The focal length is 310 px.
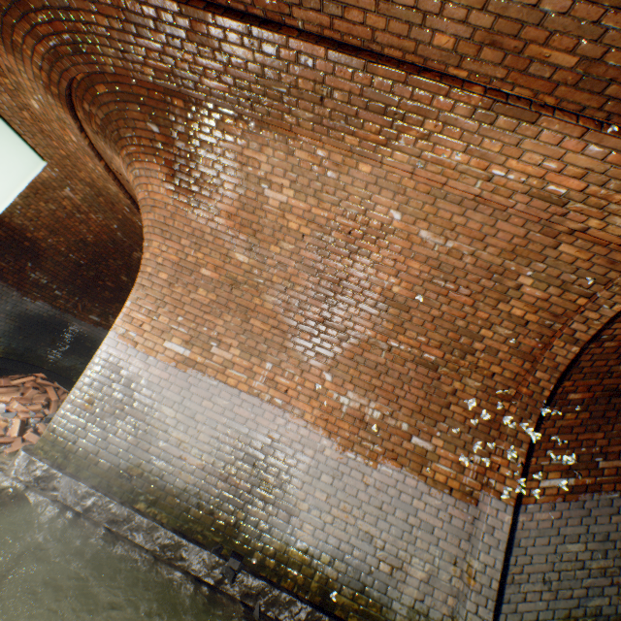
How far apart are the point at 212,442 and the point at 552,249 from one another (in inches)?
169

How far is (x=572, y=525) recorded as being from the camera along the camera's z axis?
360cm

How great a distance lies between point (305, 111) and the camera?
278 cm

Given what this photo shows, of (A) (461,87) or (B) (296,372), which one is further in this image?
(B) (296,372)

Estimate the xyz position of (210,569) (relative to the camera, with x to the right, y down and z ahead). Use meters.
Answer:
(-1.07, 2.76, 3.32)

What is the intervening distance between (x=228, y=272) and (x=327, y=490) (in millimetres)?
3032

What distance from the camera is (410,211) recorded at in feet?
10.9

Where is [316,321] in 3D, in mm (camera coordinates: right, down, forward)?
(84, 149, 4133)

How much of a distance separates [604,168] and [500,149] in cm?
69

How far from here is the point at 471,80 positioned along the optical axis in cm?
216

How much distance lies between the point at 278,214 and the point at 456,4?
8.17ft

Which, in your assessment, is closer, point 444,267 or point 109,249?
point 444,267

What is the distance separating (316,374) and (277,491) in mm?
1441

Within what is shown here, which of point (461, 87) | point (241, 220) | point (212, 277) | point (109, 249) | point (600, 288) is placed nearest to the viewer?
point (461, 87)

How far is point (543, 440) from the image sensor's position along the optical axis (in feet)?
12.6

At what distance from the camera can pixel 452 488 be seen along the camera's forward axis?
3.69 meters

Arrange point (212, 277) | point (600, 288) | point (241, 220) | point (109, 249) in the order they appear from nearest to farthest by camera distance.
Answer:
point (600, 288) < point (241, 220) < point (212, 277) < point (109, 249)

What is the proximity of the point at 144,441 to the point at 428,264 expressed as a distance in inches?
159

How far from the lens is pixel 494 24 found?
1798 mm

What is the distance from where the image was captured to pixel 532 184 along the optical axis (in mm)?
2527

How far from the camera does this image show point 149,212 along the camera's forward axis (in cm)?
441

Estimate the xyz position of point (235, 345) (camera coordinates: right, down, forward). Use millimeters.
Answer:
(-1011, 476, 4176)

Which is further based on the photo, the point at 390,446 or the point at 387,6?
the point at 390,446
